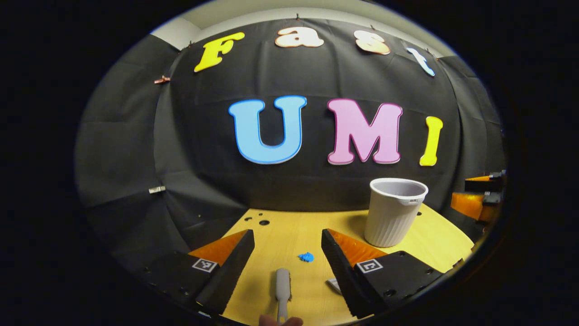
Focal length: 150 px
**Question:** What's the camera depth reading for the surface at (325, 218)?
**Answer:** The depth is 66.2 cm.

**Question:** Work out whether the surface at (334, 125) or the surface at (280, 268) is the more distant one.
**Answer:** The more distant is the surface at (334, 125).

**Question:** Estimate the real-world distance between the surface at (219, 213) and the surface at (271, 251).
**Answer:** The distance is about 43.7 cm.

**Question:** what depth is the surface at (219, 213) at
**Answer:** Its depth is about 73.3 cm.

**Question:** What depth would a depth sensor at the camera report for the surface at (275, 124)?
**Answer:** It's 55.2 cm away.

**Question:** What is the distance between the camera and the surface at (238, 106)?
**Answer:** It's roughly 54.4 cm from the lens.

**Question:** please estimate depth for the surface at (271, 251)
**Answer:** Around 46.4 cm.

